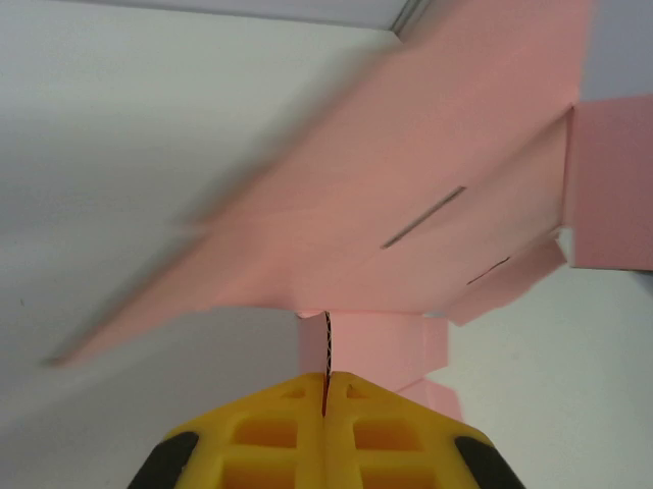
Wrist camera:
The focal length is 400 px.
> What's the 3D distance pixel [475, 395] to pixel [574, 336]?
7.3in
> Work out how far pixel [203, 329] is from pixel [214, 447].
7.1in
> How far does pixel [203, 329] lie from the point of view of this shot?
9.1in
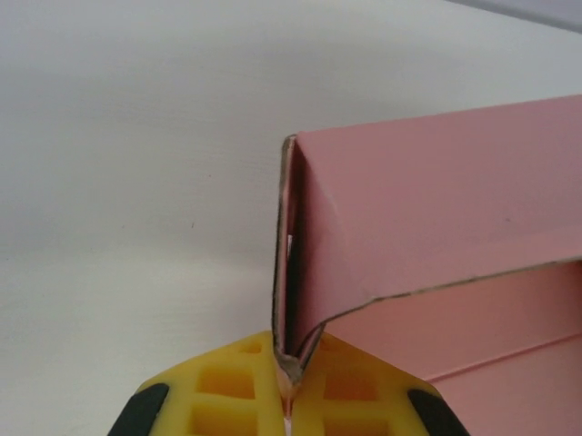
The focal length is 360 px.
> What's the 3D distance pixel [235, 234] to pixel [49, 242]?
4.3in
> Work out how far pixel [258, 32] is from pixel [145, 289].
8.6in
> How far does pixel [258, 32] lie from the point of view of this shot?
11.5in
